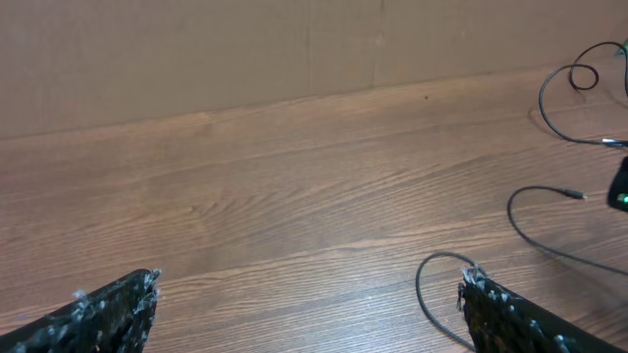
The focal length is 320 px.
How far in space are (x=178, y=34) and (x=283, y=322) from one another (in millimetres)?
512

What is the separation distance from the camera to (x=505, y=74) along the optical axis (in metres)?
0.772

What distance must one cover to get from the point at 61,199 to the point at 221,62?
0.369 m

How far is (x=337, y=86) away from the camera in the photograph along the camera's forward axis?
716 mm

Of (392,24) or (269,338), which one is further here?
(392,24)

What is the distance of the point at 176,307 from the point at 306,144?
34.9cm

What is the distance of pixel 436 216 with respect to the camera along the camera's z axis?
50.4 centimetres

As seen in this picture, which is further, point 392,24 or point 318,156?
point 392,24

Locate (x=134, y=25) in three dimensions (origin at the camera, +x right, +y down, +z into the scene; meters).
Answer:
(-0.310, -0.261, 0.543)

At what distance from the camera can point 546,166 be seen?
0.572 meters

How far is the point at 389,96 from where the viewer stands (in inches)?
28.19

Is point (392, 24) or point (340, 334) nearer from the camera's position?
point (340, 334)

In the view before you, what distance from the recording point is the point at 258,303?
1.365ft

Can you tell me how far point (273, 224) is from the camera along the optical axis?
497mm

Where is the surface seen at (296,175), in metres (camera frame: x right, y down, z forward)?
(-0.032, -0.004, 0.564)

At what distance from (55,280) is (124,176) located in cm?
19.3

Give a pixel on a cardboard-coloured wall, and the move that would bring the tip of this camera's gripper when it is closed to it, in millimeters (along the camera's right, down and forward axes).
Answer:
(197, 49), offset (-219, -273, 498)

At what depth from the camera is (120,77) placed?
59.9cm
